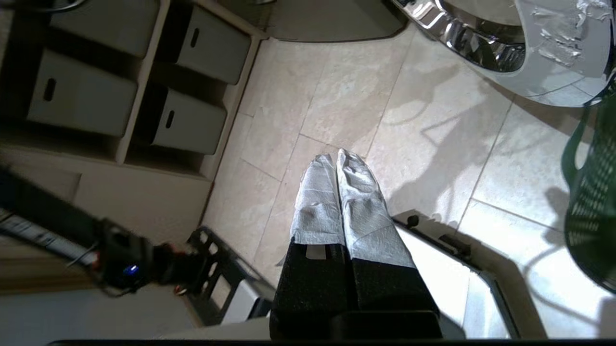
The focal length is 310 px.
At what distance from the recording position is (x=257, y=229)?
1325 mm

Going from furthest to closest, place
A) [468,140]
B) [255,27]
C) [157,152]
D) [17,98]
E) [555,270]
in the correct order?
[157,152] → [255,27] → [17,98] → [468,140] → [555,270]

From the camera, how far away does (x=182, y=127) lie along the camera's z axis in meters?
1.415

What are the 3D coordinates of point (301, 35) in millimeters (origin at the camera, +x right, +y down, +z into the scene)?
(-26, -535, 1210)

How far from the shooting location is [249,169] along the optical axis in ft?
4.718

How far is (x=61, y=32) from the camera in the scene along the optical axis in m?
1.159

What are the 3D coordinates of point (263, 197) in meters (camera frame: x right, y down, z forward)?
(-0.187, 0.107, 1.330)

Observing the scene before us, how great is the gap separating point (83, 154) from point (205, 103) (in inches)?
21.24

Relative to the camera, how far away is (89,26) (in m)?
1.099

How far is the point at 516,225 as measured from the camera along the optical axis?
0.689 meters

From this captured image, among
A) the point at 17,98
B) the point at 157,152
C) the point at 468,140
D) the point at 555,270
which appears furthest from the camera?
the point at 157,152

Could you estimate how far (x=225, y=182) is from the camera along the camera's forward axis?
1559 millimetres

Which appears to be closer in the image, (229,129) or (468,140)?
(468,140)

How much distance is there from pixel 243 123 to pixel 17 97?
2.704 ft

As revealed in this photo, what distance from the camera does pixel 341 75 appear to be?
1132 mm

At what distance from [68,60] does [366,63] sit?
1.042 m

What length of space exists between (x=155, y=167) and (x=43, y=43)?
584mm

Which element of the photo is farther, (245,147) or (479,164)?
(245,147)

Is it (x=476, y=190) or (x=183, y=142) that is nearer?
(x=476, y=190)

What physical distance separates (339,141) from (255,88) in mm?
631

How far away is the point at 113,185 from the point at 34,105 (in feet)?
1.275

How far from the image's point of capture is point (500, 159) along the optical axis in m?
0.734

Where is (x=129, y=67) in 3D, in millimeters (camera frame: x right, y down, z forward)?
(-752, -444, 1302)
